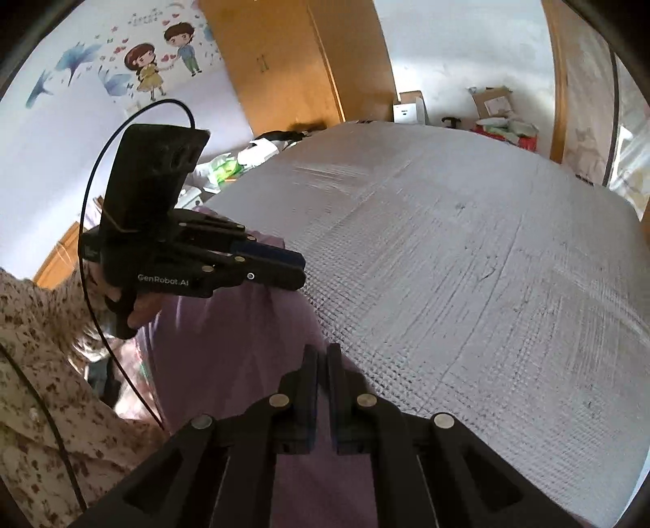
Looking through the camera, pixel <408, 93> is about 1082 millimetres away.
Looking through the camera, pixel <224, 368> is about 198 millimetres away.
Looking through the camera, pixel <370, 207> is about 311 millimetres away.
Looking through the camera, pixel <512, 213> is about 240 millimetres away.
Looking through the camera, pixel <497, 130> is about 735 millimetres away.
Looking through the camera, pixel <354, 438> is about 67 millimetres away.
